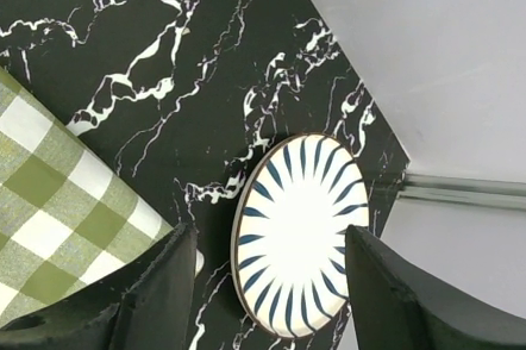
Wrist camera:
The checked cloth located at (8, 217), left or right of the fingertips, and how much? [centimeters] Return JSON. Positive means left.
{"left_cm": 15.1}
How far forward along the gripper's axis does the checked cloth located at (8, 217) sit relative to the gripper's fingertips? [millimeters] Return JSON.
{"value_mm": 72}
